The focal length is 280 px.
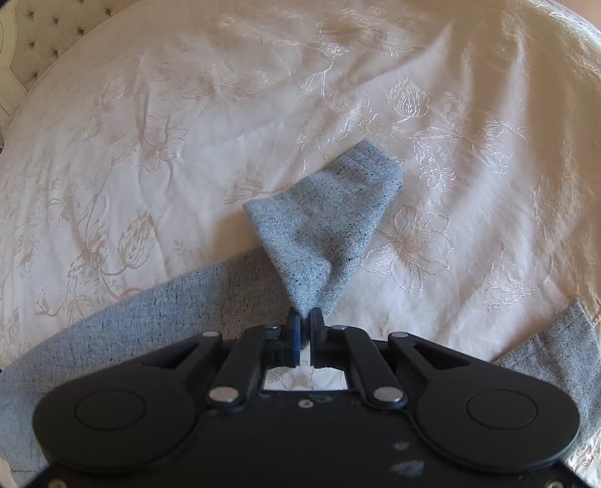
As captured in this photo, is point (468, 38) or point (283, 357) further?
point (468, 38)

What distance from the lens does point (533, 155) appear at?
21.4 centimetres

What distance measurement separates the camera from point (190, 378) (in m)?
0.061

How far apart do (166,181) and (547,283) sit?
14.80 inches

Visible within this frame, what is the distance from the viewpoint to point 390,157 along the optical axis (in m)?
0.249

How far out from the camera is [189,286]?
18.2cm

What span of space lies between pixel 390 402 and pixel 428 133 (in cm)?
27.2

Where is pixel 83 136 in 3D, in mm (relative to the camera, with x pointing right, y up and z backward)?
(-401, 198, -350)

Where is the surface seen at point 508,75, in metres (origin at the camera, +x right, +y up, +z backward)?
(0.245, 0.212, -0.230)

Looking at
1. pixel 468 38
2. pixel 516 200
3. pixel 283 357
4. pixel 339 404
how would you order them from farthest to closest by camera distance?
pixel 468 38 → pixel 516 200 → pixel 283 357 → pixel 339 404

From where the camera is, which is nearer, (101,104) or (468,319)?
(468,319)

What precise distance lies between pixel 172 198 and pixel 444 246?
251 mm

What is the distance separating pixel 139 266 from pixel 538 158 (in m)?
0.412

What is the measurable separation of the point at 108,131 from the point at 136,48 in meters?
0.404

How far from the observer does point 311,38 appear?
0.334 meters

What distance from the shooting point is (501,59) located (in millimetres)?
235

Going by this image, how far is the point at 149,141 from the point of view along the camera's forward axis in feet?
0.937

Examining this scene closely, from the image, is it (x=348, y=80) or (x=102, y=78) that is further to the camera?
(x=102, y=78)

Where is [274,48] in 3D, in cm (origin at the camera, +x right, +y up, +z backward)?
(-5.2, 29.2, -33.4)

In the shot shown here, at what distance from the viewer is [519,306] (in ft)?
0.604

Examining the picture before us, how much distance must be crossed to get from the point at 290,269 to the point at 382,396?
0.100 meters

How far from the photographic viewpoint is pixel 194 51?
15.29 inches

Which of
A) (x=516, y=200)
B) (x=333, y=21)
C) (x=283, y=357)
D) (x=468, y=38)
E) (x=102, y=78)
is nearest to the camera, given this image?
(x=283, y=357)
